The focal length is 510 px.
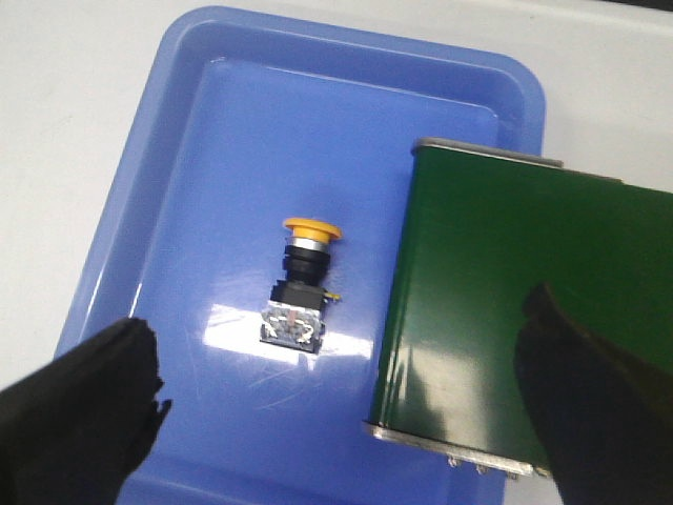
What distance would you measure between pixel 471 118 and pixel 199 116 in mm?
192

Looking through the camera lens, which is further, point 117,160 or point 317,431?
point 117,160

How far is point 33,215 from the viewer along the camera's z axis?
347mm

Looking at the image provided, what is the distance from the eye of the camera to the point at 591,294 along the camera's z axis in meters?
0.264

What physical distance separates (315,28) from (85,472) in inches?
12.58

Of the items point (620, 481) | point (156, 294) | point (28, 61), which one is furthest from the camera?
point (28, 61)

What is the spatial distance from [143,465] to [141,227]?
0.465 feet

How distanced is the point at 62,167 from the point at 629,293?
35.7 centimetres

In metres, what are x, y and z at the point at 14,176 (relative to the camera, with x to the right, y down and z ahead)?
(-0.221, -0.036, 0.356)

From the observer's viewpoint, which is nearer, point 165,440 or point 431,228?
point 431,228

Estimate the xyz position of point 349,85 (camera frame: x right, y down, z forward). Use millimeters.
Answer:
(9, -102, 369)

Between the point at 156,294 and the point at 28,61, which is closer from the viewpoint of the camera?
the point at 156,294

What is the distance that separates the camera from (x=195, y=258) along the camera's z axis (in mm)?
338

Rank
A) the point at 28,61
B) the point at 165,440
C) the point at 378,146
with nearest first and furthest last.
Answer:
the point at 165,440
the point at 378,146
the point at 28,61

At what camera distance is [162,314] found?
12.90 inches

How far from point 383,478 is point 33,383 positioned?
10.35 inches

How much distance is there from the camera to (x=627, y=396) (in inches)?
3.05

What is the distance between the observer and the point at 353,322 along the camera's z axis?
325mm

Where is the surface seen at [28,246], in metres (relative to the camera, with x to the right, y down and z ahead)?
(-0.202, 0.011, 0.340)

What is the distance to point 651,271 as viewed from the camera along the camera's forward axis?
0.267 m

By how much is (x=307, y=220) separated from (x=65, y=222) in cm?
16.7

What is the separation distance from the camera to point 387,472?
0.300 meters

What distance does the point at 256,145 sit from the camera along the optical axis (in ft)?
1.180
